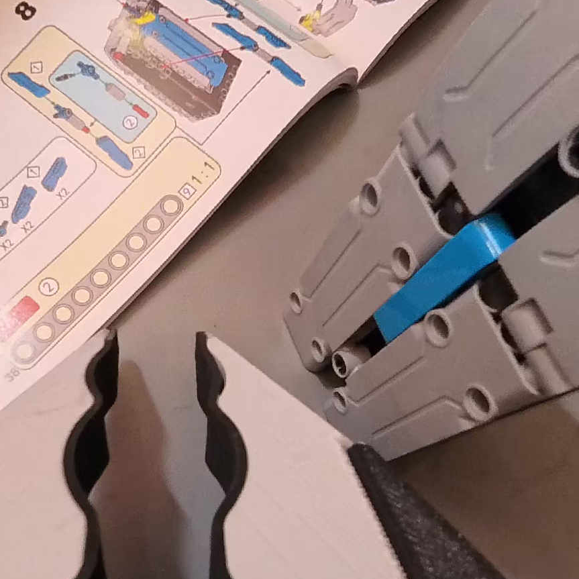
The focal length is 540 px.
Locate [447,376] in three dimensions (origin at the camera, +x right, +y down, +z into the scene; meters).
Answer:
(0.030, 0.019, 0.117)

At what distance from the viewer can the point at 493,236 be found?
104 millimetres

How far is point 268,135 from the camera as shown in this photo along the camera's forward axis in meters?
0.187

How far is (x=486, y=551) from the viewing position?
160 millimetres

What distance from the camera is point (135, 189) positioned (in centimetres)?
17.5

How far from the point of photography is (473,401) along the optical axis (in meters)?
0.114

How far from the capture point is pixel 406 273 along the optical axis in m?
0.123

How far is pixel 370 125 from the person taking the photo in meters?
0.226

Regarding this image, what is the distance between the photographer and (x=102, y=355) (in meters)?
0.114

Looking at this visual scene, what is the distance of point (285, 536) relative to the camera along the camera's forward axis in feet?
0.244

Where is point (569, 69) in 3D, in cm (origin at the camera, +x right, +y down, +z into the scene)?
(3.5, -2.8, 9.0)
